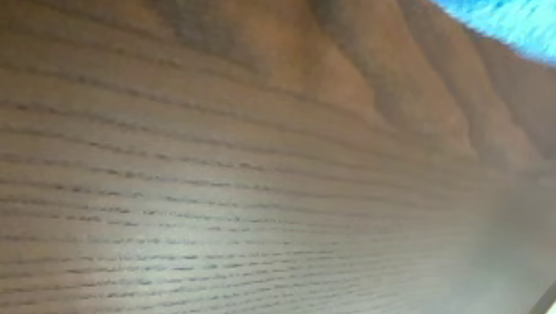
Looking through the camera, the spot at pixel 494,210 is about 14.3 in away.
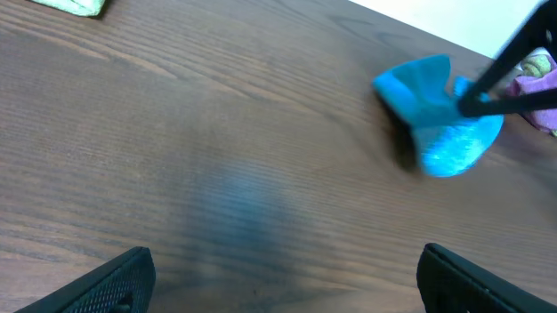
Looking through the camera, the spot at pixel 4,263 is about 6.4 in away.
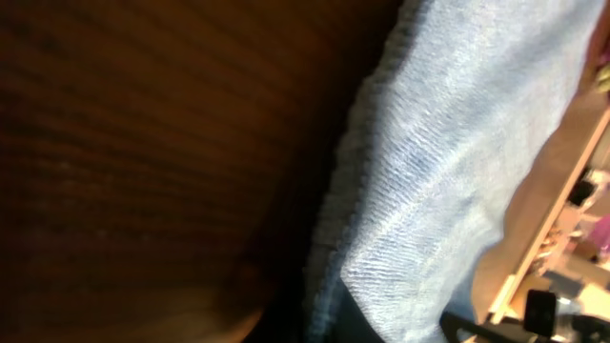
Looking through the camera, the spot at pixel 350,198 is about 3.6 in away.
